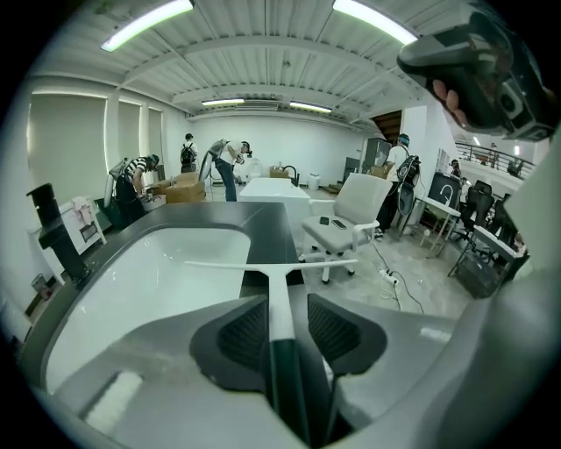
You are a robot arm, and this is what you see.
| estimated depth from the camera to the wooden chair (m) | not in view |
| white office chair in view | yes |
